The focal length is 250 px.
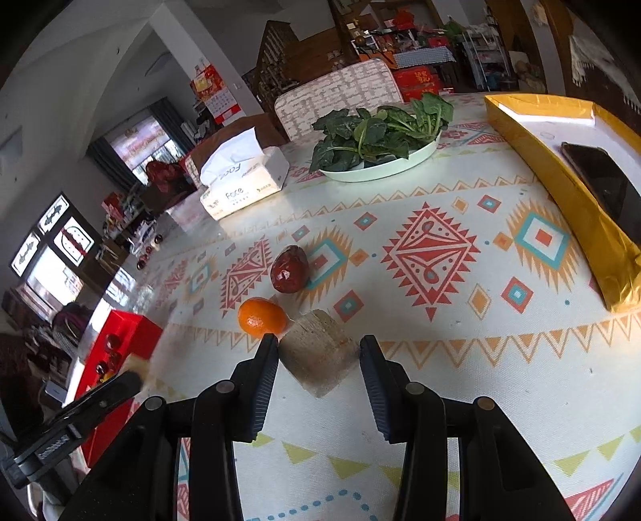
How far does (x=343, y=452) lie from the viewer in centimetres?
10.6

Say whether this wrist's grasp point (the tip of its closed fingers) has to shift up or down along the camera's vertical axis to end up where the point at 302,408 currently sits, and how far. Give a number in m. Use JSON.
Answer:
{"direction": "down", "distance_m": 0.043}

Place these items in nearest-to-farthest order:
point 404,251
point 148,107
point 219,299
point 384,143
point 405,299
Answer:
point 405,299 → point 404,251 → point 384,143 → point 219,299 → point 148,107

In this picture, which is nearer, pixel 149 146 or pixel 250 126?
pixel 250 126

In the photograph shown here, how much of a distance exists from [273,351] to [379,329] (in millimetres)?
70

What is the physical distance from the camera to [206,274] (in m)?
0.303

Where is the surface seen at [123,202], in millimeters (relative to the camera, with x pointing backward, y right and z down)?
(-3100, -3297, -1258)

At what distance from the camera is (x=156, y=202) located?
3.005 m

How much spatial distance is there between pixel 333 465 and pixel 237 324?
146mm

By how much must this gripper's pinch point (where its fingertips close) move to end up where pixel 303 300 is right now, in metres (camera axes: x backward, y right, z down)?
(-0.062, -0.011, -0.018)

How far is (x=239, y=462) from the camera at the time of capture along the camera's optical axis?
12.3 centimetres

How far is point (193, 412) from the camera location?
62 millimetres

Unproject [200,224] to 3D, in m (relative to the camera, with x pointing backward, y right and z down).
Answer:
(-0.460, -0.240, -0.108)

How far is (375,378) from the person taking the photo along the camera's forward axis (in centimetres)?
8.8

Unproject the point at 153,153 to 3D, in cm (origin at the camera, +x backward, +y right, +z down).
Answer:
(-471.1, -421.2, -317.8)

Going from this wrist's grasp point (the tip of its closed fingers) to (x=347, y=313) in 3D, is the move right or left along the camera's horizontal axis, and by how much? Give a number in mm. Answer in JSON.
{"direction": "right", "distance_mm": 20}

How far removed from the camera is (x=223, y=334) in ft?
0.690

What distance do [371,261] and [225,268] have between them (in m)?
0.184

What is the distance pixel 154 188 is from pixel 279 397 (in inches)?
156.40

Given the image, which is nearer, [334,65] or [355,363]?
[355,363]

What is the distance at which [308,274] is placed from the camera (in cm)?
20.7

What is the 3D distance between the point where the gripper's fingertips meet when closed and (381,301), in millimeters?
54

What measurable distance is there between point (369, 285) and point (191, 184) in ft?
13.276

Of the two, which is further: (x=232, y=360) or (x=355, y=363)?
(x=232, y=360)

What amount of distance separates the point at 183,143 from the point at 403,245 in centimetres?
743.5

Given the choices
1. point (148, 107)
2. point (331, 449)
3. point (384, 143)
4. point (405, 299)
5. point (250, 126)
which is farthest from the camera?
point (148, 107)

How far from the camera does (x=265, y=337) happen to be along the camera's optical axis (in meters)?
0.114
